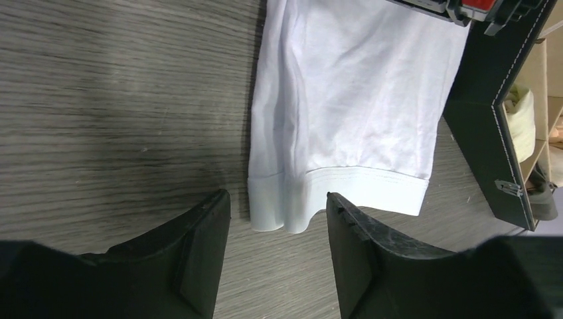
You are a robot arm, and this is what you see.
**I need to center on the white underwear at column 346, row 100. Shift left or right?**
Right

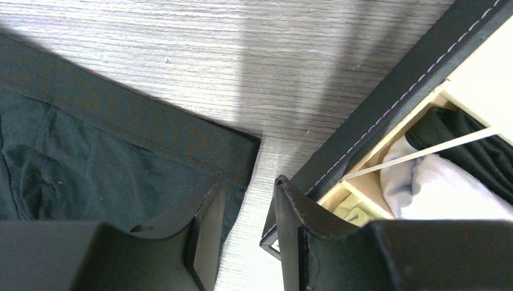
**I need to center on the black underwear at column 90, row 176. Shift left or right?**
Left

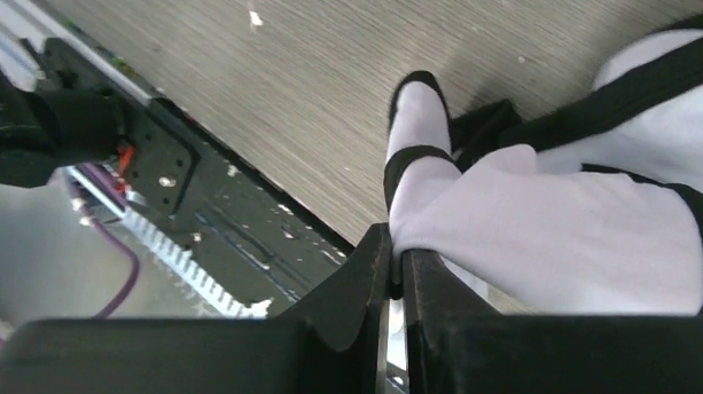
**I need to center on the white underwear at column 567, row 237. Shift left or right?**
Right

